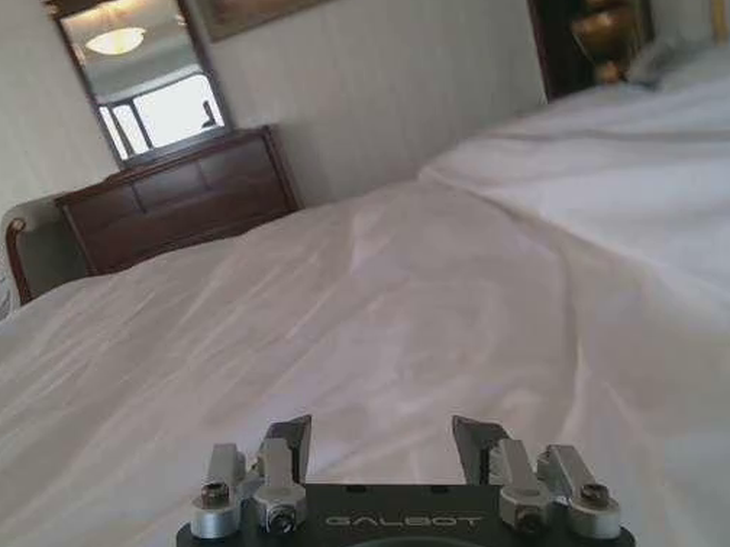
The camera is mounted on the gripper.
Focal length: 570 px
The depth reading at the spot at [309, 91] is 10.5 ft.
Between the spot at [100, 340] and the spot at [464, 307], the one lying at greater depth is the spot at [100, 340].
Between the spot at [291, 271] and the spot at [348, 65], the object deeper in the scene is the spot at [348, 65].
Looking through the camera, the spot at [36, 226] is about 8.7 ft away.
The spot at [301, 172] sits 10.8 ft from the camera.
